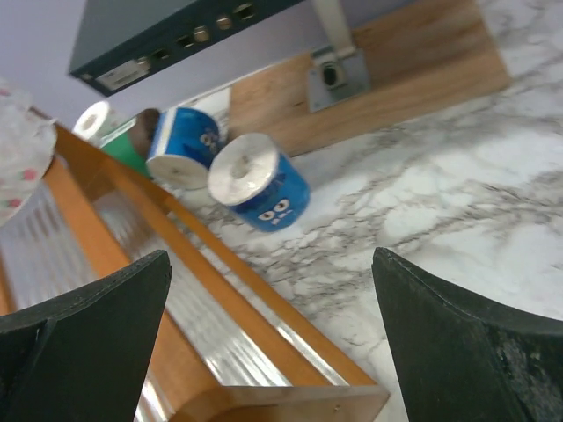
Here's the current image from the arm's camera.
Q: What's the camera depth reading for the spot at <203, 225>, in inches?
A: about 22.1 in
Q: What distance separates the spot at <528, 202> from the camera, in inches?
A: about 14.7 in
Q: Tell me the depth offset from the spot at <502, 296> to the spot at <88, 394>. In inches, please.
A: about -10.4 in
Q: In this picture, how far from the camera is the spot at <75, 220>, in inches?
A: about 9.3 in
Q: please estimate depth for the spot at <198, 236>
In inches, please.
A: about 22.1 in
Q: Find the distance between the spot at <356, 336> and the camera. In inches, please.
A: about 15.9 in
